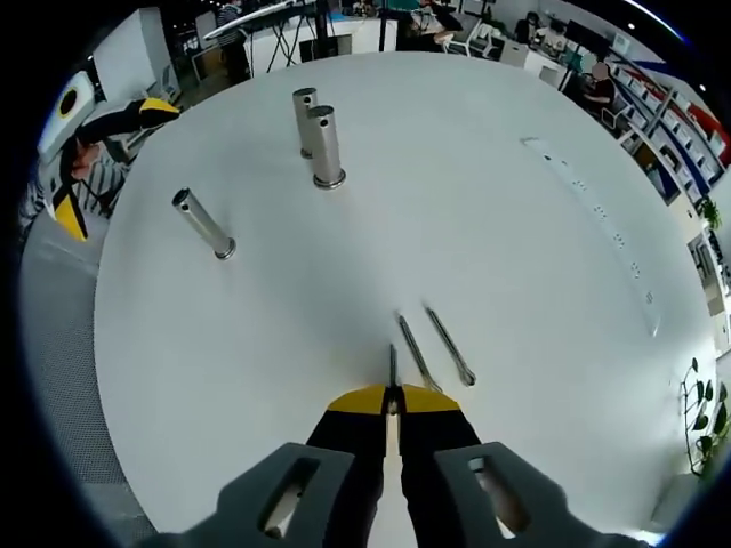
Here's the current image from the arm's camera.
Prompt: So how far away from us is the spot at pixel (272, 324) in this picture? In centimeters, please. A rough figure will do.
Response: About 14 centimeters.

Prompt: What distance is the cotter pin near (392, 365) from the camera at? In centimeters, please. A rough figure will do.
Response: About 13 centimeters.

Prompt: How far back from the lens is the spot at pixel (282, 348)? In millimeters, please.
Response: About 133 millimeters.

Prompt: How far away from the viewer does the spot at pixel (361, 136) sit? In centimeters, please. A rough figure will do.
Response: About 22 centimeters.

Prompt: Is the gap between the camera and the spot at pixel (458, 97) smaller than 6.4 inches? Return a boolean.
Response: False

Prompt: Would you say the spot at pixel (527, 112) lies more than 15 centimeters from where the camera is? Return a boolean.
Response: True

